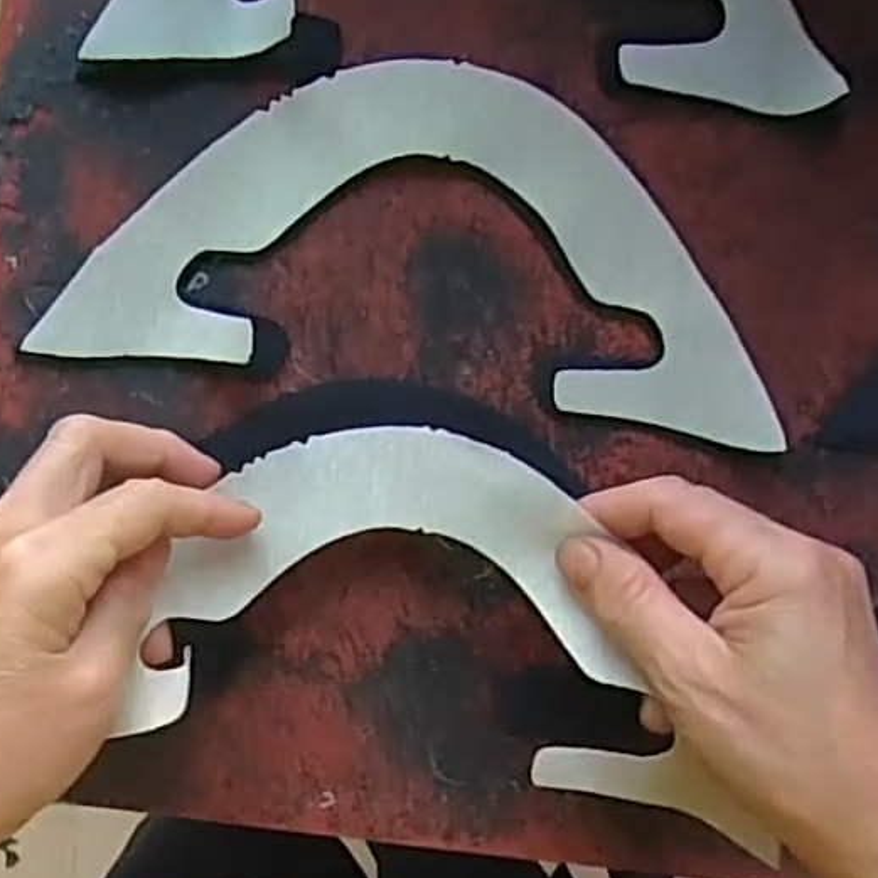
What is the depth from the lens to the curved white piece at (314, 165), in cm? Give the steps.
Opposite edges: (21, 341), (788, 446)
Physical size across the line of sight ≈ 27.2 cm
Size in pixels = √((788 − 21)² + (446 − 341)²) = 774 px
Focal length ≈ 960 px
Depth = focal length × physical size ÷ size in pixels = 960 × 27.2 ÷ 774 = 33.7 cm
